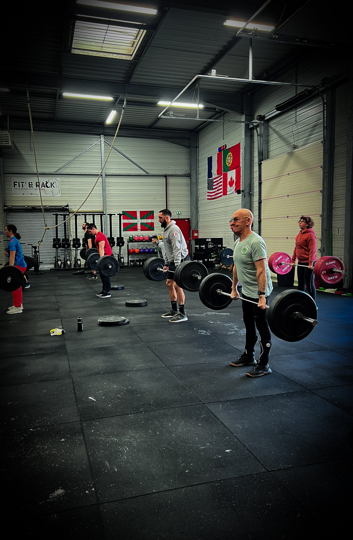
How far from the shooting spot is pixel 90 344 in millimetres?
4199

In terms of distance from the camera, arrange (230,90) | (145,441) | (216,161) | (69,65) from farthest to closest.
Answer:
1. (216,161)
2. (230,90)
3. (69,65)
4. (145,441)

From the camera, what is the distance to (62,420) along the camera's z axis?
8.01 feet

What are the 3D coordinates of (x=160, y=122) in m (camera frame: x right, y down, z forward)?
(-0.58, -5.46, 13.67)

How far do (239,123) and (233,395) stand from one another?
10.1 meters

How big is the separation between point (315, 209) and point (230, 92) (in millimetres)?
4831

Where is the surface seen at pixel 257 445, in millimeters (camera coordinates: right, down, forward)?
(465, 1000, 2111)

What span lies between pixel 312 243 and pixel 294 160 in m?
4.00

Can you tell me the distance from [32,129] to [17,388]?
7.49 metres

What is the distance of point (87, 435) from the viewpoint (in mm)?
2244

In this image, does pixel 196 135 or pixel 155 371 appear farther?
pixel 196 135

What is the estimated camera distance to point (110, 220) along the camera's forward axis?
13.6 metres

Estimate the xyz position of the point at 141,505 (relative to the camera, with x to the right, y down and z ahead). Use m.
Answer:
(-0.15, 1.05, 1.64)

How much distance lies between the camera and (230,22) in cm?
699

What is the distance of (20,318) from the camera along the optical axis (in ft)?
18.6

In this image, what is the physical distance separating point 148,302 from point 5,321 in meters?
2.48

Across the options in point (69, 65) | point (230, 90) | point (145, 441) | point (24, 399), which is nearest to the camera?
point (145, 441)

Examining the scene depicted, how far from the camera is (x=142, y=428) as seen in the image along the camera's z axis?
232cm

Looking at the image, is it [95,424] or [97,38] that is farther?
[97,38]

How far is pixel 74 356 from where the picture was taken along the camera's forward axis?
12.4 ft

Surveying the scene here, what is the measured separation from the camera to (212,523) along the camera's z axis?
1539mm

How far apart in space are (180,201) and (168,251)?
10.2 m
